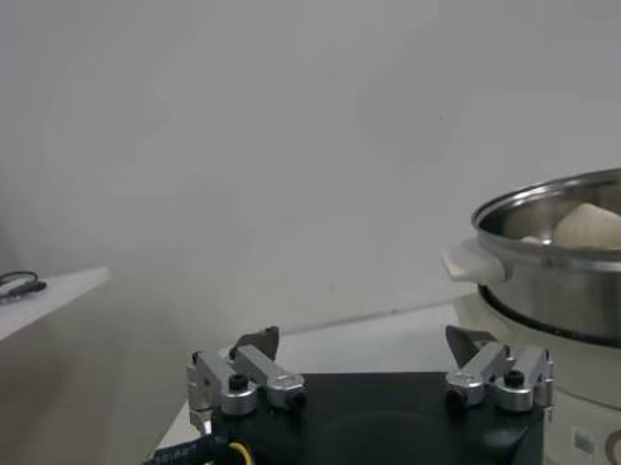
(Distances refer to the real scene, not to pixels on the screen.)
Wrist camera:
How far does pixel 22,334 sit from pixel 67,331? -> 0.092 meters
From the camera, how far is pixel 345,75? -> 0.666 meters
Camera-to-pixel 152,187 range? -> 0.740 meters
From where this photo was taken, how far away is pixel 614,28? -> 0.605 meters
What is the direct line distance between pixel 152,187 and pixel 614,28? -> 0.790 meters
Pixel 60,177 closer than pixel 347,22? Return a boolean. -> false
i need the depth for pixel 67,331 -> 0.826 meters
